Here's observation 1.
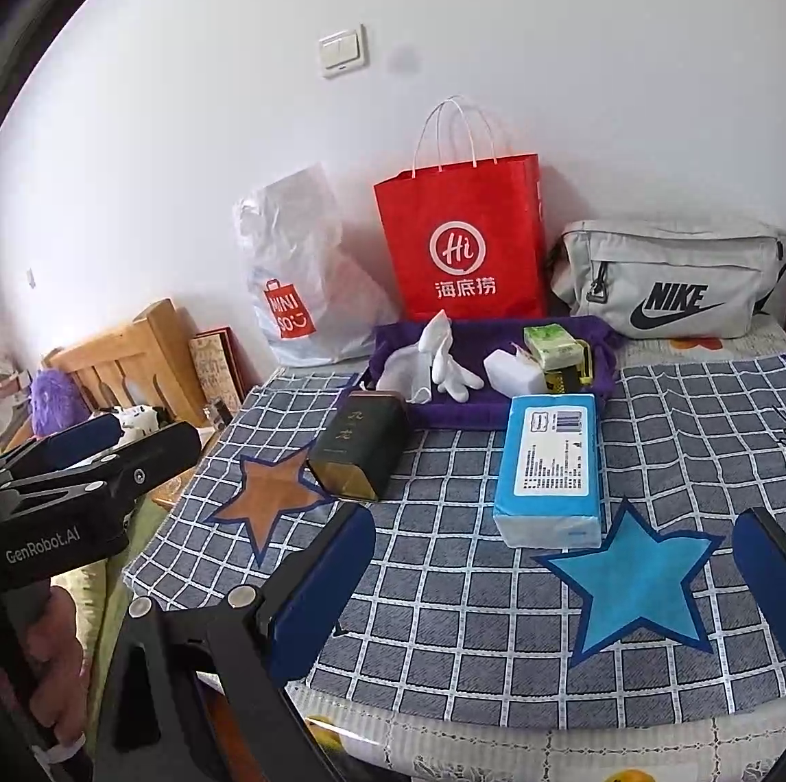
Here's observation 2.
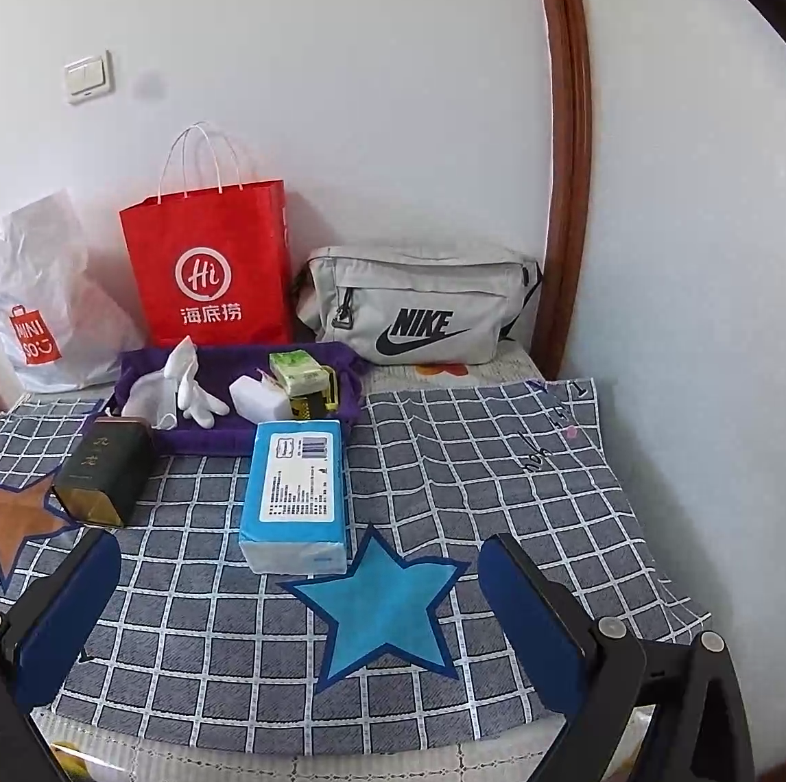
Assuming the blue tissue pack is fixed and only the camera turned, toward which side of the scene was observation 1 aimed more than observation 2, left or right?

Left.

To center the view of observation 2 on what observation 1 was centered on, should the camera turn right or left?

Left.

